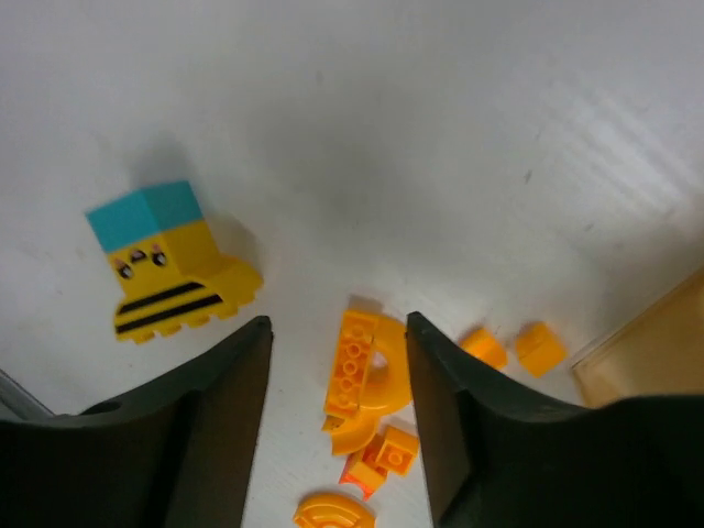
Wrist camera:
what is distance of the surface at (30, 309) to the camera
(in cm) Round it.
24 centimeters from the camera.
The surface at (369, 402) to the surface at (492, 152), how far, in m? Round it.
My estimate is 0.12 meters.
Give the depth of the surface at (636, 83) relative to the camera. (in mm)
Around 147 millimeters.
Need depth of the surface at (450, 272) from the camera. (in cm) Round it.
The surface at (450, 272) sits about 18 centimeters away.
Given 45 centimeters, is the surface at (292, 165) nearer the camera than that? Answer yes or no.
Yes
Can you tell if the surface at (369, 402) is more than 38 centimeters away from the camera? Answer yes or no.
No
